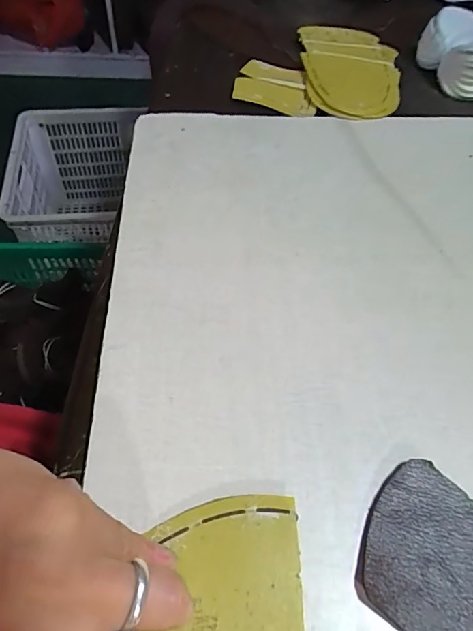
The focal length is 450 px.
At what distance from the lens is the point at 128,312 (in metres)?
0.286

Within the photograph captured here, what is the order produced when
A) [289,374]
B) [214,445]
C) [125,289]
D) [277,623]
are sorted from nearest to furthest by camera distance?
[277,623] → [214,445] → [289,374] → [125,289]

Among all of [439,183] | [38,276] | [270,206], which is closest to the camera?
[270,206]

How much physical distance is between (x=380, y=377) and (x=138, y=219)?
20.2 cm

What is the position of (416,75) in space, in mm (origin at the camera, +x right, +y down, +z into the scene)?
(203, -271, 510)

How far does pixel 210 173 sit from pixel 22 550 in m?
0.301

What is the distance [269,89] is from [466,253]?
0.258 m

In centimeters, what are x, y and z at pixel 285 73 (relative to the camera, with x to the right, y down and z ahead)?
(5.2, -25.6, 47.7)

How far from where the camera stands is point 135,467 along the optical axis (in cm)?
22.9

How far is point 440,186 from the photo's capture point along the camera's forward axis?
0.386 metres

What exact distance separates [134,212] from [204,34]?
0.333 m

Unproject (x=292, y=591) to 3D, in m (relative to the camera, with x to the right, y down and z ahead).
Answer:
(0.024, 0.122, 0.198)

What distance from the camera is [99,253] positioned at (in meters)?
0.934

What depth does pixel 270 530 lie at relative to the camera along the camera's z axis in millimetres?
212

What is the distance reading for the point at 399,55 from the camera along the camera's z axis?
1.734 ft

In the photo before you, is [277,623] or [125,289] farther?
[125,289]

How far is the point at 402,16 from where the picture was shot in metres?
0.665

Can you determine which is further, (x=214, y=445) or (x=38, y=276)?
(x=38, y=276)

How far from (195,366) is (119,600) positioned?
135mm

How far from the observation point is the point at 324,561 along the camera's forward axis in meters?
0.210

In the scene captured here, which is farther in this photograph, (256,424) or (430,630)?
(256,424)

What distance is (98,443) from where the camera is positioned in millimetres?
235

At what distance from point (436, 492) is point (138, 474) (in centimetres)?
15.1
